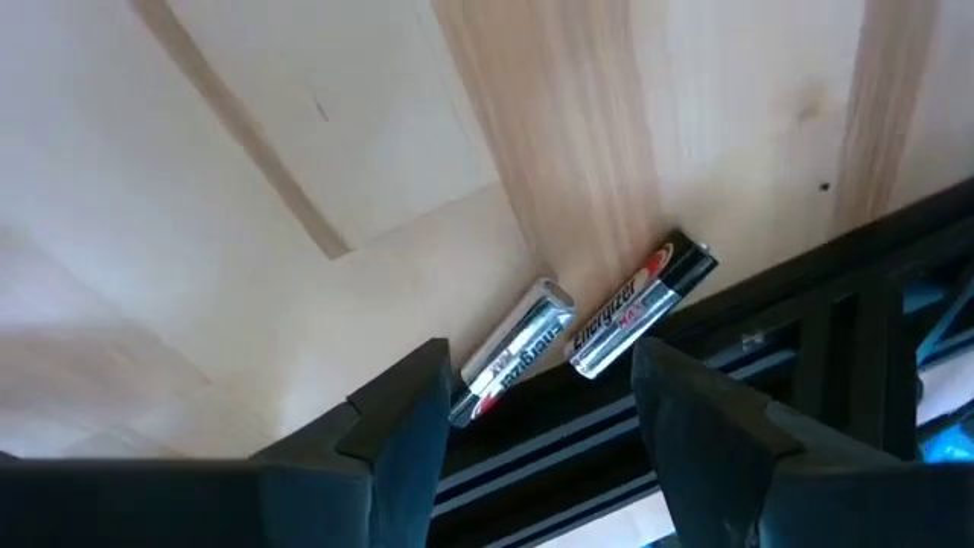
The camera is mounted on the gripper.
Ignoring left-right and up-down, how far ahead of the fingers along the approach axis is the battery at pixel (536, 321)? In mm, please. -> 20mm
